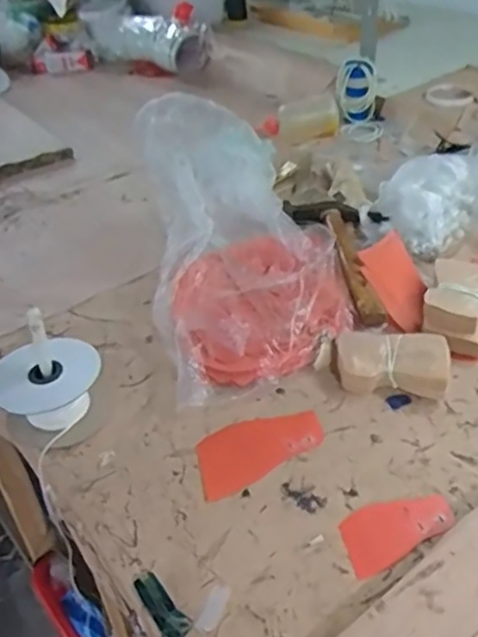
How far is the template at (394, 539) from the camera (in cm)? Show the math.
Edge pixels: (347, 553), (445, 499)
Real size ≈ 8.4 cm
Size in the image = √((445 - 347)² + (553 - 499)²) = 112 px
Focal length ≈ 650 px
Distance = focal length · real size / size in the image = 650 · 8.4 / 112 = 48.8 cm
